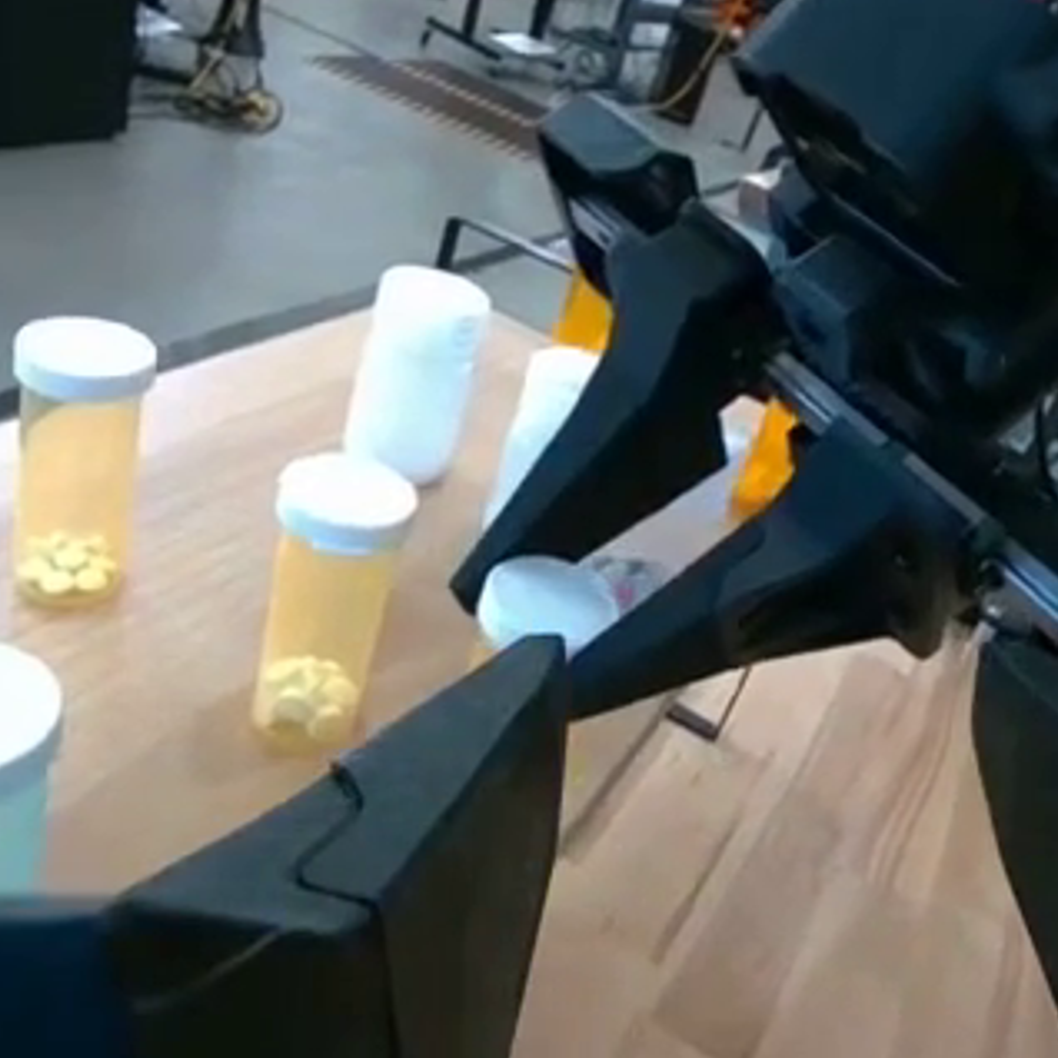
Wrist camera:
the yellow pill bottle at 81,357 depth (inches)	8.8
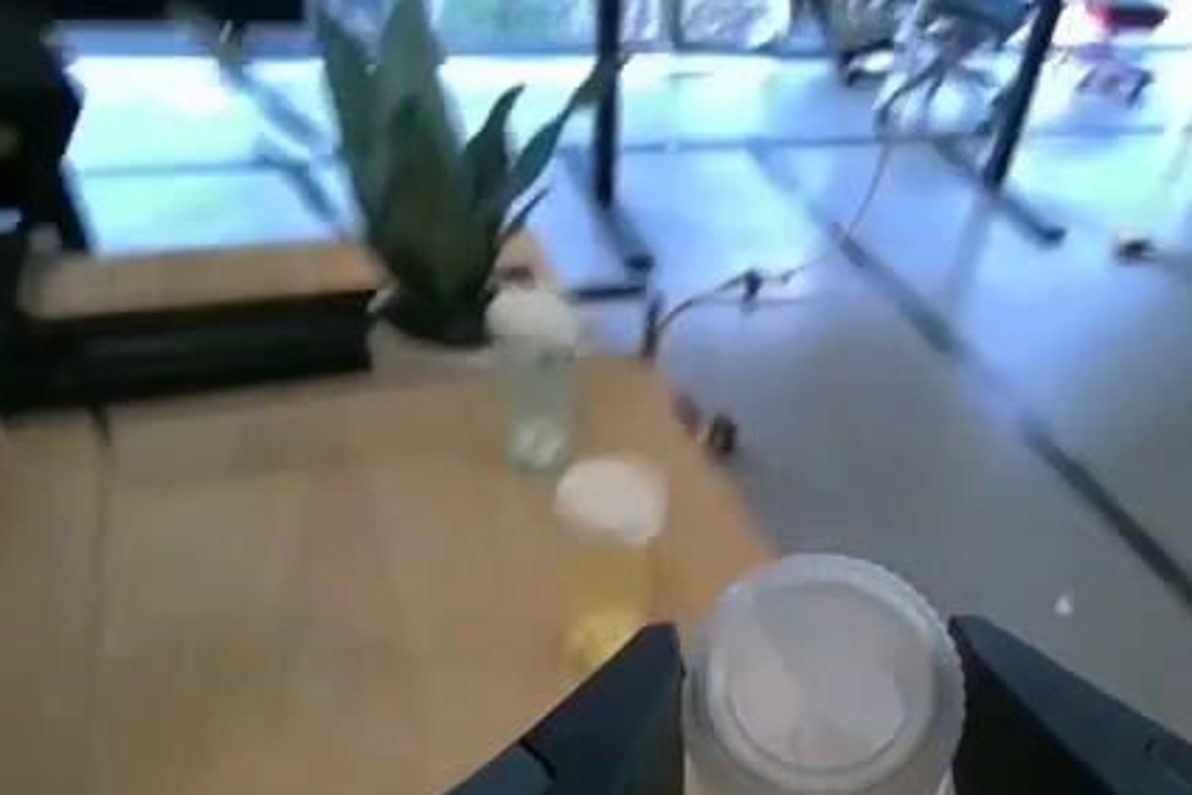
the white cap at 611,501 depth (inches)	9.0
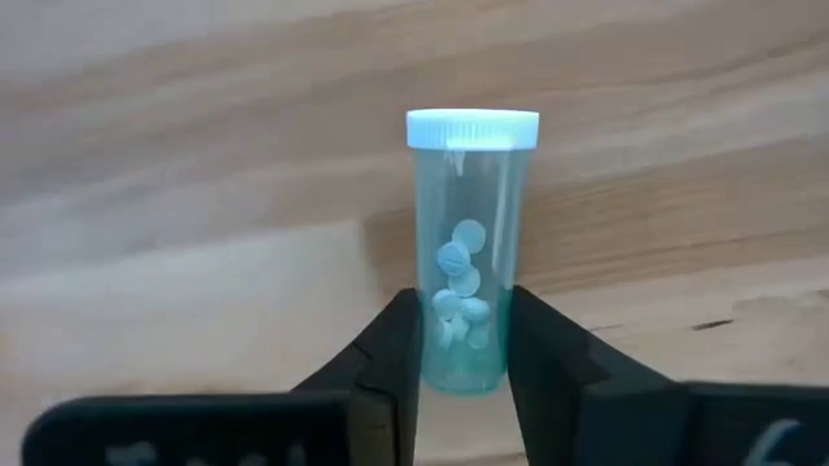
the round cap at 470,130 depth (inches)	3.3
